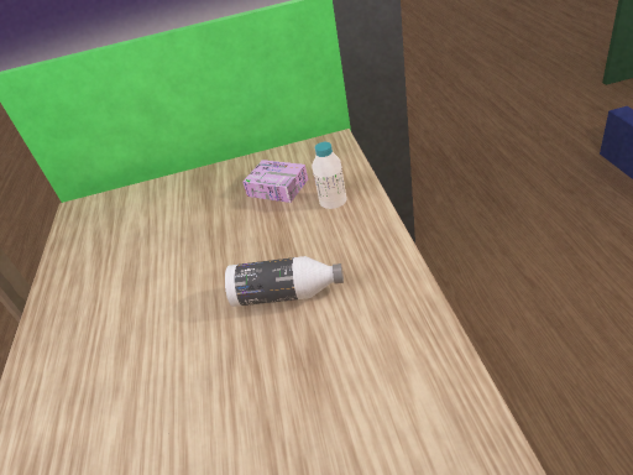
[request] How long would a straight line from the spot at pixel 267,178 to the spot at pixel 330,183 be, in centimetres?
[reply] 14.9
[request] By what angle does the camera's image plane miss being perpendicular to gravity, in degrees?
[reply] 51
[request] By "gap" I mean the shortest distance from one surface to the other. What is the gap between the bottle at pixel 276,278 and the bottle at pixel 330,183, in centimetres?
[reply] 18.0
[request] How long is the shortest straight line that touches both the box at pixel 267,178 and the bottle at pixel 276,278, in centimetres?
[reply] 21.2
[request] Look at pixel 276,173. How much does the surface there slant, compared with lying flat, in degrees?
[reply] 0
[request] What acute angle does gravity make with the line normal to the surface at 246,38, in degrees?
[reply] 90
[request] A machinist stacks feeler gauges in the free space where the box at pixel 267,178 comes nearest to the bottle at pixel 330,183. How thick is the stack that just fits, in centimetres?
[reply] 5.3
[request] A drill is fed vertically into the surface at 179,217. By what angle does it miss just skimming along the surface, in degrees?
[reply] 90
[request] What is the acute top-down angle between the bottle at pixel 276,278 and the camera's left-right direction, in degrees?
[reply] 1
